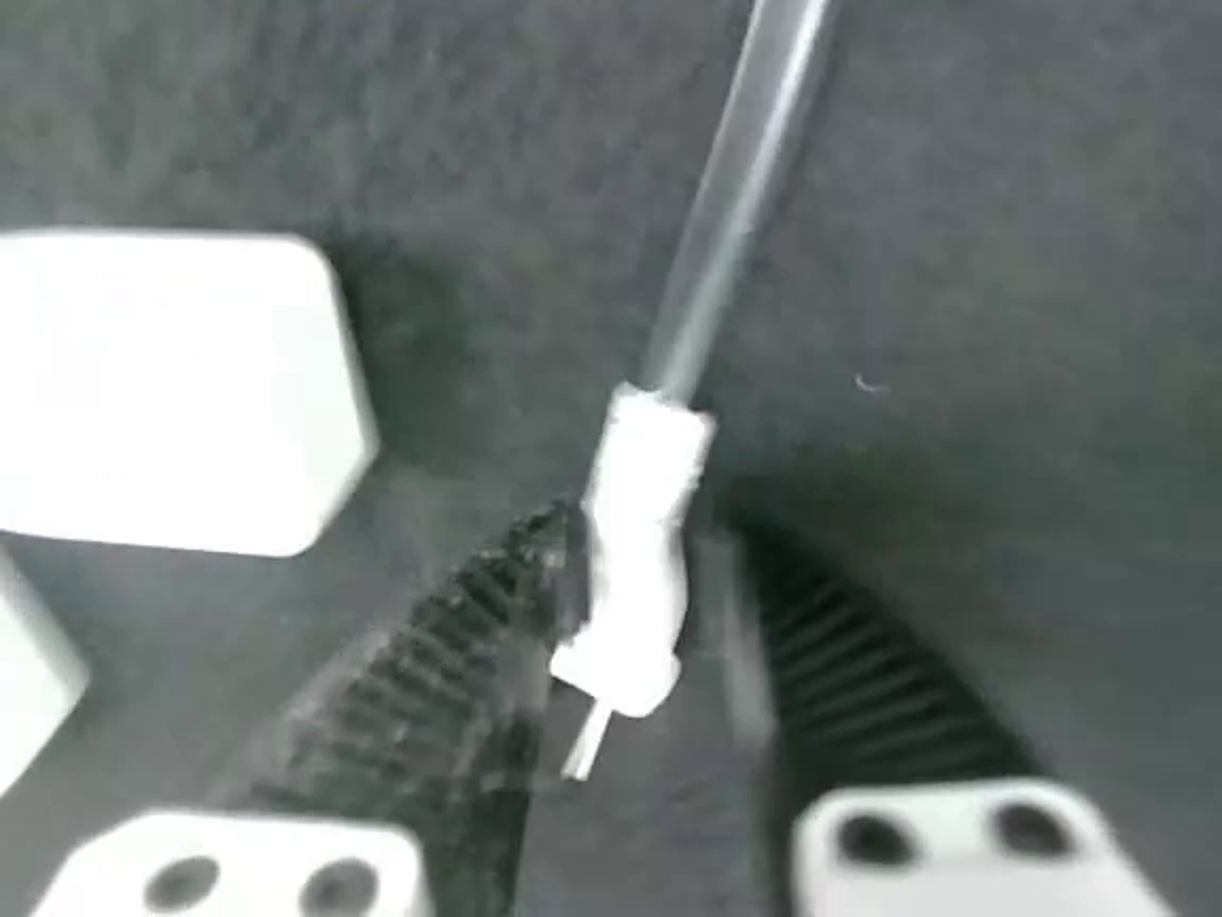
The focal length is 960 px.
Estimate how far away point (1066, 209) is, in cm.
10.2
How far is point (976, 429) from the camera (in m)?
0.115
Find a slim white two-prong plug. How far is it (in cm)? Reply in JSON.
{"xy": [635, 576], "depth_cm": 12.1}
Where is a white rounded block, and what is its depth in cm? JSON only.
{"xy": [170, 385], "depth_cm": 9.7}
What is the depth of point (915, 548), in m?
0.123
